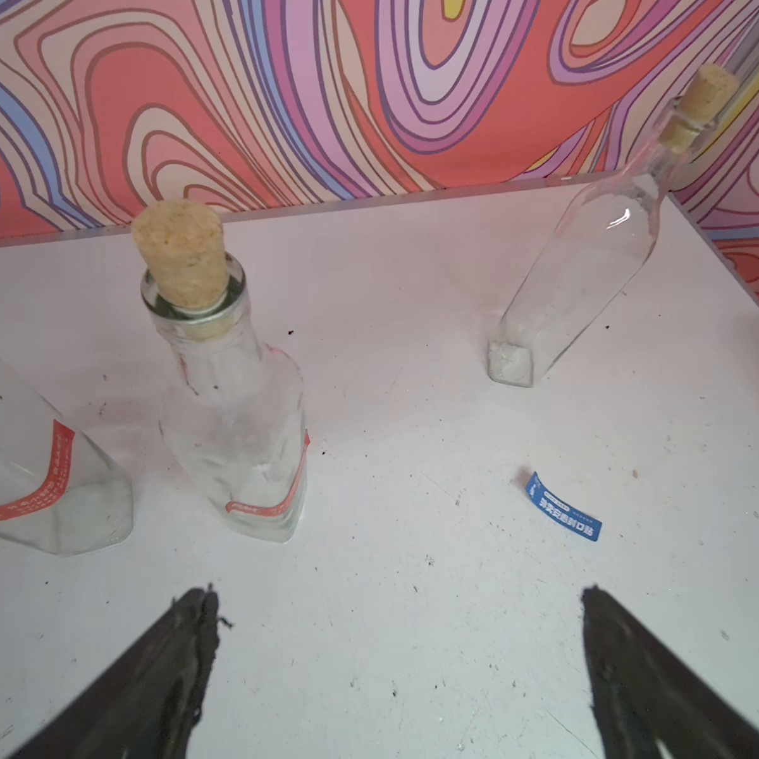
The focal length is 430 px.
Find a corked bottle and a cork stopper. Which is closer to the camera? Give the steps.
Corked bottle: pixel (598, 248), depth ≈ 29.7 cm
Cork stopper: pixel (176, 228), depth ≈ 11.2 cm
Compare the depths: 11.2 < 29.7
Answer: cork stopper
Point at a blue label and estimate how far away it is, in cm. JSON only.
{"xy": [551, 504], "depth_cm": 39.1}
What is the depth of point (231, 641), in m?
0.304
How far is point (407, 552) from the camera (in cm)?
35.2
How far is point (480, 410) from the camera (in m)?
0.427
